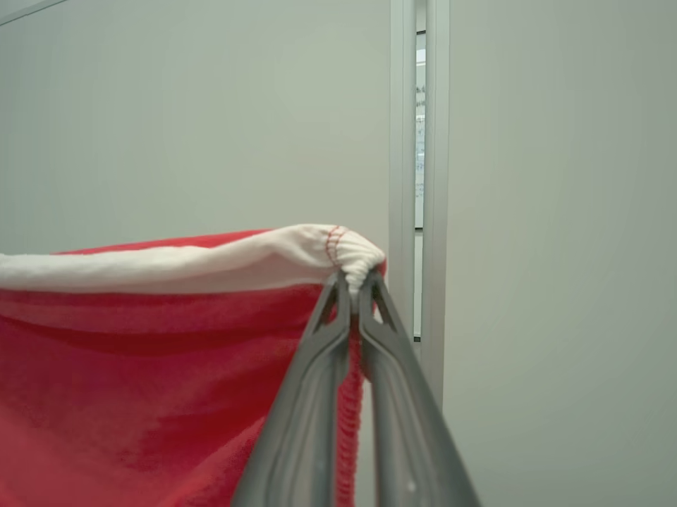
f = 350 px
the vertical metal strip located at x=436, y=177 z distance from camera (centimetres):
49.1
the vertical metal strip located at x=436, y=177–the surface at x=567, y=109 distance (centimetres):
18.2
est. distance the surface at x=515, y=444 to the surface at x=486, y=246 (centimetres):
26.4
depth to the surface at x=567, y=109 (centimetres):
43.7
